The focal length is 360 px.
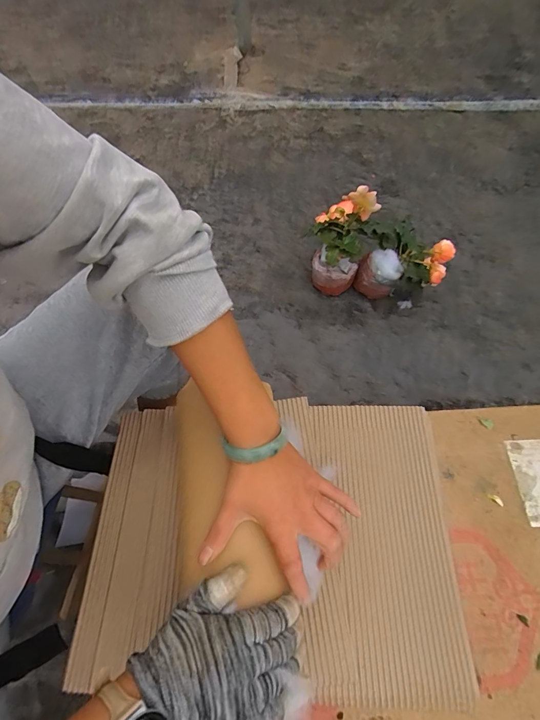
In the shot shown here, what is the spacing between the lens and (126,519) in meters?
0.442

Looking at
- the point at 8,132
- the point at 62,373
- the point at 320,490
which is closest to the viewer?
the point at 8,132

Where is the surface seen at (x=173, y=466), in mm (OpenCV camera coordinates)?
(-118, 131, 445)

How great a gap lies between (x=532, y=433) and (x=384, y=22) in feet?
6.323

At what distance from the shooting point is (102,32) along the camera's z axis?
1369 mm

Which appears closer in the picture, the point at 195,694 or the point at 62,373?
the point at 195,694

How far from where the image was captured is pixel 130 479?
1.518 ft

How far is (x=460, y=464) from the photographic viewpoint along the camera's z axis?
1.484 feet

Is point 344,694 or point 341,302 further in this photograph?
point 341,302

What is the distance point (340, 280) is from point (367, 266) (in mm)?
64

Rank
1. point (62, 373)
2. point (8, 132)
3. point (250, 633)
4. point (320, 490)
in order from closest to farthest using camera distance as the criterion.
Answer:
point (8, 132) < point (250, 633) < point (320, 490) < point (62, 373)

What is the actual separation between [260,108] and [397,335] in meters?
0.932

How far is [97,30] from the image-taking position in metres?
1.391

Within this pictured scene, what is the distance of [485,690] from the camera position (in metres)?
0.356

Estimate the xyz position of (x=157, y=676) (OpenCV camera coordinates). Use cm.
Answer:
(-8.2, 23.2, 26.6)

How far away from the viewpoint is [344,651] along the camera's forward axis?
352 mm

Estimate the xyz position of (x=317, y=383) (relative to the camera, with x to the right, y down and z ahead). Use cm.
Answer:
(10.3, 5.0, 78.1)

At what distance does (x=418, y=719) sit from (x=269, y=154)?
4.063ft

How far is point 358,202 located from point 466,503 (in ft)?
1.963

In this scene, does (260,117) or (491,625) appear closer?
(491,625)

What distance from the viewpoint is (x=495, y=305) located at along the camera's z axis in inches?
33.76

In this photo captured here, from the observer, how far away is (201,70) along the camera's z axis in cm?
126.2

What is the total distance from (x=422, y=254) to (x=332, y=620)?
686mm
